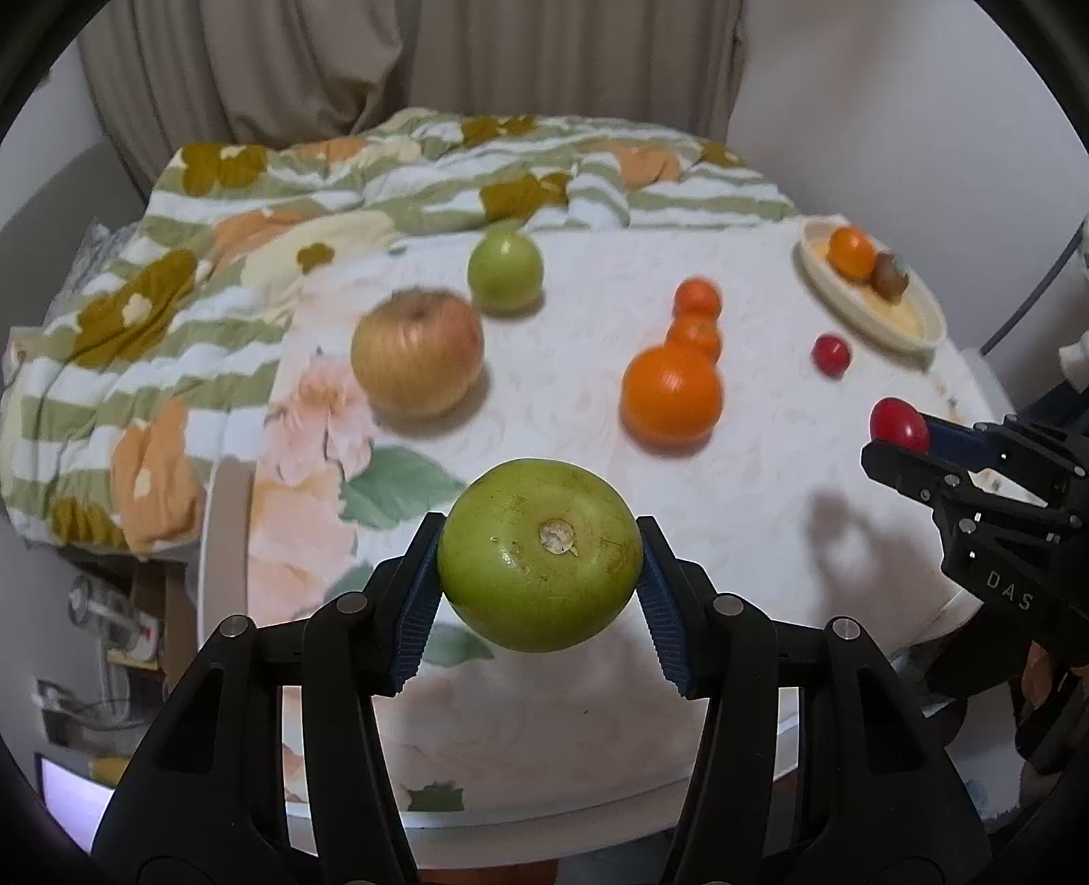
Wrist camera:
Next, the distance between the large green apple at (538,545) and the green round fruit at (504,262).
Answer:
about 20.9 cm
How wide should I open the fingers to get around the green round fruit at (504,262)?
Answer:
about 4.9 cm
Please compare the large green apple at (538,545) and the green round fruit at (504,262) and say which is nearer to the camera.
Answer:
the large green apple
